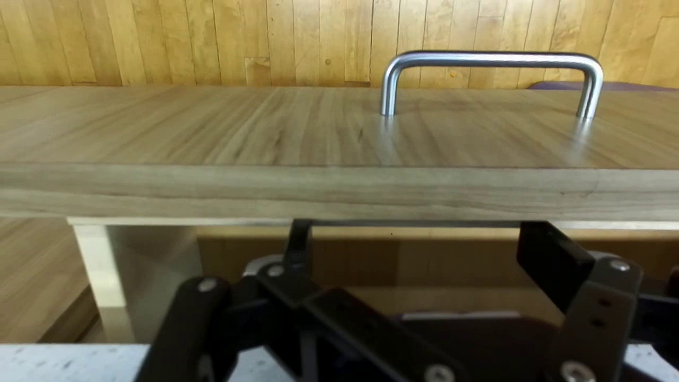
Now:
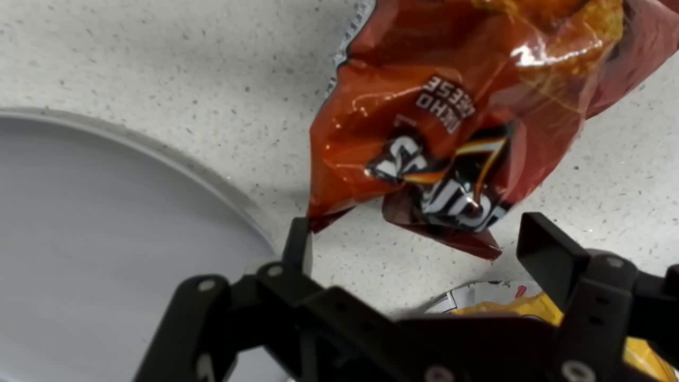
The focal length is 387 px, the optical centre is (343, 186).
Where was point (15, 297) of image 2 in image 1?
out of view
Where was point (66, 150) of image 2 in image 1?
out of view
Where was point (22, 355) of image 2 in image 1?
out of view
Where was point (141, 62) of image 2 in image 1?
out of view
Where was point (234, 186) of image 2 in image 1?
out of view
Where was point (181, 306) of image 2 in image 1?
on the gripper
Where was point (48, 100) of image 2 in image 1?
out of view
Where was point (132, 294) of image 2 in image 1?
out of view
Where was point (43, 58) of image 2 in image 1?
out of view
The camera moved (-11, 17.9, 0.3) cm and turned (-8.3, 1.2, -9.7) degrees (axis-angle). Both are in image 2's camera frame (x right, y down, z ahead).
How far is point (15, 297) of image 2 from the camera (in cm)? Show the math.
Match in image 1: out of view, so can't triangulate
Depth ~ 25.3 cm
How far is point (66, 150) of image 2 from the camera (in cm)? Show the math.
Match in image 1: out of view, so can't triangulate
Depth ~ 19.3 cm
